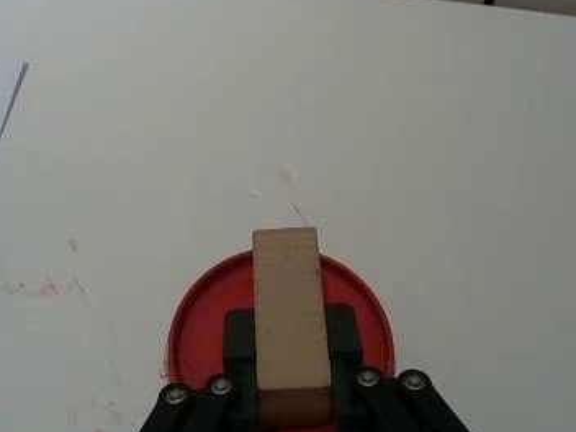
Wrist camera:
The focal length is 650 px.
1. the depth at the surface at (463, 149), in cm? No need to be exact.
26cm
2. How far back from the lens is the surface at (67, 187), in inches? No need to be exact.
10in
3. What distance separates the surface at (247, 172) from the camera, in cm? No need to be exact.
25cm
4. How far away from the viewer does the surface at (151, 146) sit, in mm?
258mm
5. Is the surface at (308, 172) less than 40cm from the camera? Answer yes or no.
Yes
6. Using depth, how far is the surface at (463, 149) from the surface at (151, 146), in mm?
126mm
